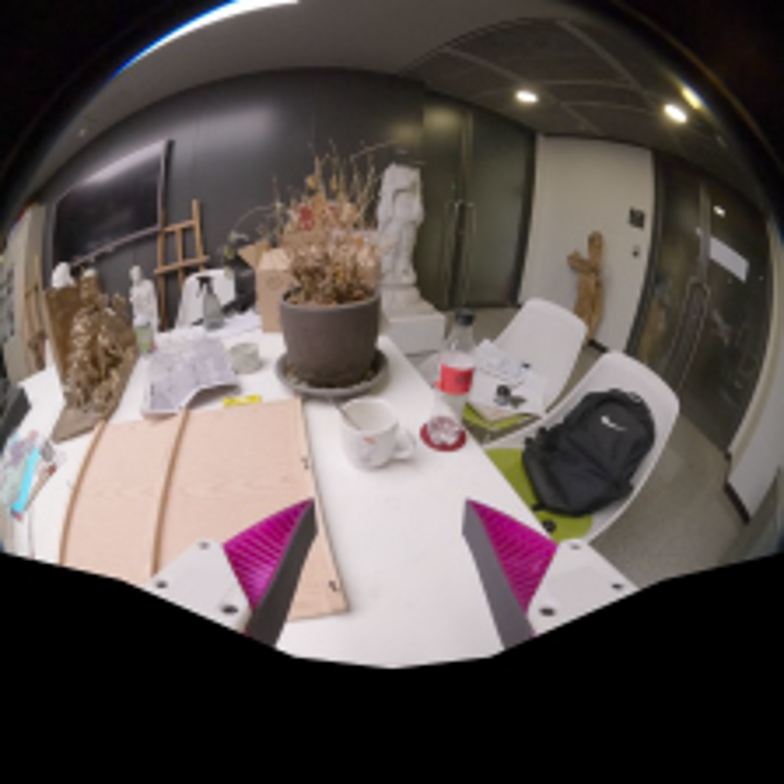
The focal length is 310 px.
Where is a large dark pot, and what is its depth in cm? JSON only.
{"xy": [330, 337], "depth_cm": 57.8}
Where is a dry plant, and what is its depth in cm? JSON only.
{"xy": [334, 239], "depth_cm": 58.1}
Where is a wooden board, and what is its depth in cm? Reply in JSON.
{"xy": [194, 484], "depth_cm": 41.4}
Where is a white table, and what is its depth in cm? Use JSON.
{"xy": [404, 526], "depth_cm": 40.2}
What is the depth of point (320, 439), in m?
0.543
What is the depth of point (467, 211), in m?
2.897
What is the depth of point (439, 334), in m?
2.526
